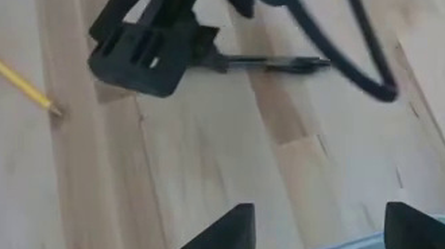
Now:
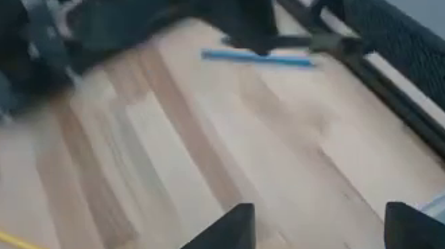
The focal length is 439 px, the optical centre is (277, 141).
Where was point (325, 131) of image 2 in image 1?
[412, 19]
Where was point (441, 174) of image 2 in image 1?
out of view
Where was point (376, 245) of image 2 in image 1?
[437, 186]
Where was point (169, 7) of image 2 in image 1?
moved
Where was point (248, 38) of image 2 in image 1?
moved
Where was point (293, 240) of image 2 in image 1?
[334, 152]
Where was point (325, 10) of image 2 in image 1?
out of view
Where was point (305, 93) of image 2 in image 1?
out of view
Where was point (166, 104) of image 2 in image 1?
out of view
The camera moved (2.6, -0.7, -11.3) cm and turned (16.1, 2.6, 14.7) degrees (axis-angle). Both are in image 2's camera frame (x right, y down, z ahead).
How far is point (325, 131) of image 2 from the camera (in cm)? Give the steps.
In image 1: (412, 19)
Lens distortion: small
With the camera's turn undone = (412, 19) rotated by (-16.1, -2.6, -14.7) degrees = (367, 119)
Shift in x = 367 - 325 = 42 px
Pixels from centre = 367 - 277 = 90 px
Depth = (focal length · move right - pixels from centre · move ahead) / shift = (439 · 2.6 - 90 · (-11.3)) / 42 = (1141.4 - (-1017)) / 42 = 2158.4 / 42 = 51.4 cm
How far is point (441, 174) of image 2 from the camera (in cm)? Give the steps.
In image 1: out of view, so can't triangulate
Estimated depth ≈ 46.3 cm
